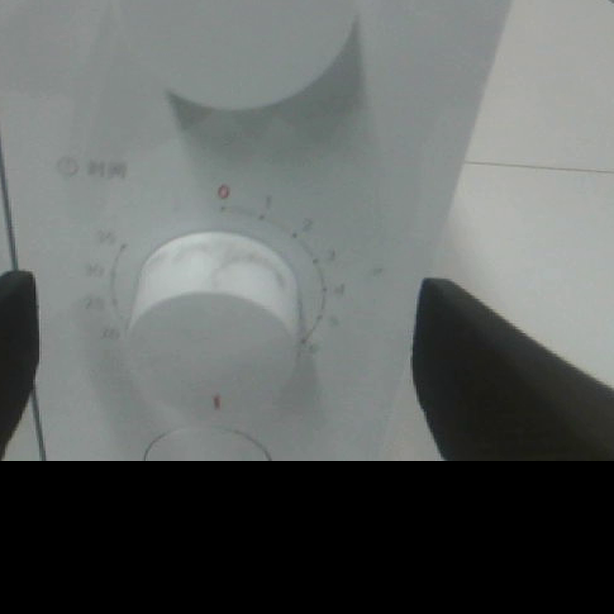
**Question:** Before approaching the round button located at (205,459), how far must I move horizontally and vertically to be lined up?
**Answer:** 0.7 cm left / 6.7 cm down.

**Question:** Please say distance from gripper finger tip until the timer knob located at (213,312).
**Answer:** 0.5 cm.

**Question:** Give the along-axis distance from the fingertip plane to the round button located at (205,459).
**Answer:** 3.2 cm.

